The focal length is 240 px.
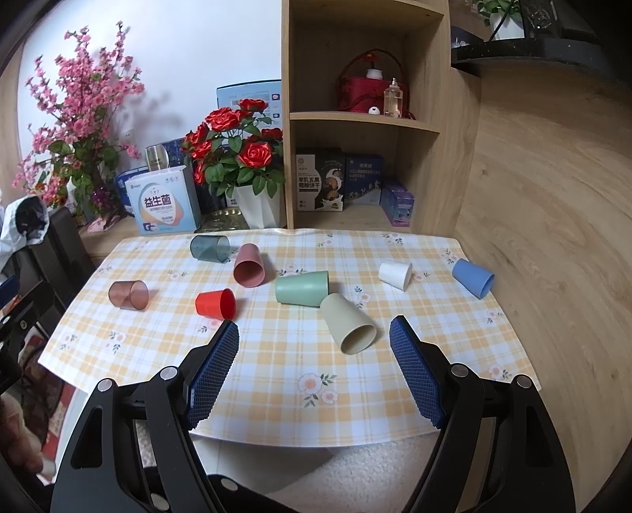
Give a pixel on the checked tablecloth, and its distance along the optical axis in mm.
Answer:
(277,379), 370 mm

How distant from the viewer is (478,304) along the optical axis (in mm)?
494

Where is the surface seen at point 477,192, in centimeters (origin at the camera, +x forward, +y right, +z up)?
(57.5, 48.4, 20.3)

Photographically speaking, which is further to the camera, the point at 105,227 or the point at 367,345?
the point at 105,227

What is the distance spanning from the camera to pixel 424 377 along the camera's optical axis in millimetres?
75

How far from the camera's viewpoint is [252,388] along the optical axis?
35.3cm

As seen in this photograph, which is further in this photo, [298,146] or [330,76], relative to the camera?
[298,146]

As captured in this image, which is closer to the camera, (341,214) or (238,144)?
(238,144)

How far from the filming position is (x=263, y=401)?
33.6 centimetres

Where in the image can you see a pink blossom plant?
(75, 130)

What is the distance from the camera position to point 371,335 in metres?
0.412

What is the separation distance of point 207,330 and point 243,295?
0.386 feet

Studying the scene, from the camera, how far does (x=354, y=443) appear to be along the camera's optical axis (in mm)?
279

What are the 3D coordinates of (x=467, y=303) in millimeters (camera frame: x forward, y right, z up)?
(501, 377, -100)

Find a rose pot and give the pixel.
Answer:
(253,197)

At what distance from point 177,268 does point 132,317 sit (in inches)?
7.77

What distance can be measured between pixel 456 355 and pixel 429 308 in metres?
0.133

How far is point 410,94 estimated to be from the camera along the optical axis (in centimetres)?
66.2

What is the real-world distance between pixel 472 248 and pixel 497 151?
30.1 centimetres

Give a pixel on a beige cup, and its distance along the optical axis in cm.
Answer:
(350, 324), 38.3 cm

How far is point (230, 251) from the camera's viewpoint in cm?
66.4
